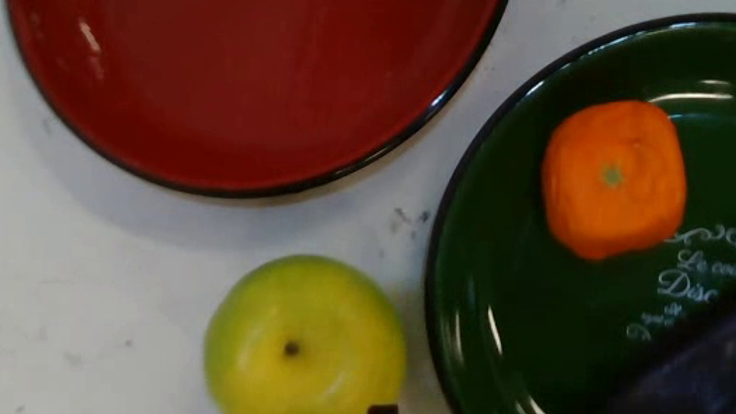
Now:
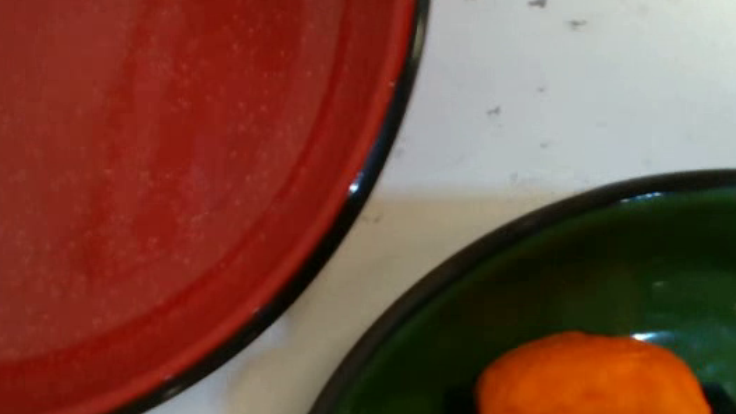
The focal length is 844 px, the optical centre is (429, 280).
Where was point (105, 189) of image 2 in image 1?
[334, 59]
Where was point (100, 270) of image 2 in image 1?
[332, 104]
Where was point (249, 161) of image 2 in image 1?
[417, 37]
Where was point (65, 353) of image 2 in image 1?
[316, 148]
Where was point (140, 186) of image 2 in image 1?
[354, 56]
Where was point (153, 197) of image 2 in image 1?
[361, 62]
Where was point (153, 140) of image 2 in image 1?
[361, 29]
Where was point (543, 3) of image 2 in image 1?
out of view
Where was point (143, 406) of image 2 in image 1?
[367, 162]
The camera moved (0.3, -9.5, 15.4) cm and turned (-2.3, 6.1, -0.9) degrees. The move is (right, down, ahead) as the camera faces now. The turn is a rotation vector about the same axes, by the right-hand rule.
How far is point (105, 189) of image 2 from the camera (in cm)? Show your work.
Same point in image 1: (334, 59)
Lens distortion: small
With the camera's turn undone = (334, 59) rotated by (2.3, -6.1, 0.9) degrees = (244, 16)
Disparity in y = 16 - 189 = -173 px
Pixels from centre = 16 - 280 = -264 px
Depth = (focal length * move down - pixels from centre * move ahead) / disparity = (844 * (-9.5) - (-264) * 15.4) / (-173) = (-8018 - (-4065.6)) / (-173) = -3952.4 / (-173) = 22.8 cm
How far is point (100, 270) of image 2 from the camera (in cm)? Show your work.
Same point in image 1: (332, 104)
Lens distortion: small
With the camera's turn undone = (332, 104) rotated by (2.3, -6.1, 0.9) degrees = (241, 62)
Disparity in y = 62 - 270 = -208 px
Pixels from centre = 62 - 280 = -218 px
Depth = (focal length * move down - pixels from centre * move ahead) / disparity = (844 * (-9.5) - (-218) * 15.4) / (-208) = (-8018 - (-3357.2)) / (-208) = -4660.8 / (-208) = 22.4 cm
